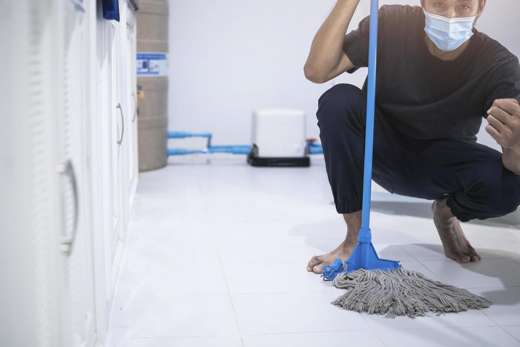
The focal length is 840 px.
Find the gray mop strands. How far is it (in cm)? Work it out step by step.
Pixel: (402, 294)
Edge pixels: (334, 284), (491, 303)
Size in pixels = sqrt((491 - 334)**2 + (303 - 284)**2) = 158 px
Real size ~ 38.3 cm
Distance from the camera = focal length * real size / size in pixels = 840 * 38.3 / 158 = 203.6 cm
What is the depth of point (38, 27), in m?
1.43
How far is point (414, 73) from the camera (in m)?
2.19
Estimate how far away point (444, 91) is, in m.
2.18
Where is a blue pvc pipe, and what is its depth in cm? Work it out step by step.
Pixel: (211, 150)
Edge pixels: (167, 151), (250, 149)
Size in pixels = sqrt((250 - 167)**2 + (151 - 149)**2) = 83 px
Real size ~ 39.0 cm
Distance from the camera = focal length * real size / size in pixels = 840 * 39.0 / 83 = 394.7 cm
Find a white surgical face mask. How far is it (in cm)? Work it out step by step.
Pixel: (448, 30)
Edge pixels: (424, 29), (472, 32)
Size in pixels = sqrt((472 - 424)**2 + (32 - 29)**2) = 48 px
Real size ~ 12.0 cm
Distance from the camera = focal length * real size / size in pixels = 840 * 12.0 / 48 = 210.0 cm
